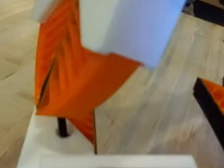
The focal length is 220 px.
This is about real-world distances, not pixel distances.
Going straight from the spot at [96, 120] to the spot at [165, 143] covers 116 millimeters.
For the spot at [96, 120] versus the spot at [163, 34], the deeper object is the spot at [96, 120].
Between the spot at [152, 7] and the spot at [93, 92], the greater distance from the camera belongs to the spot at [93, 92].
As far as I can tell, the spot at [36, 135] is 119 millimeters from the camera.
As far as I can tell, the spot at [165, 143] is 370 millimeters from the camera.
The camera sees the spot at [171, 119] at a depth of 418 millimeters.
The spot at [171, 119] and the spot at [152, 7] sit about 354 millimeters from each other.
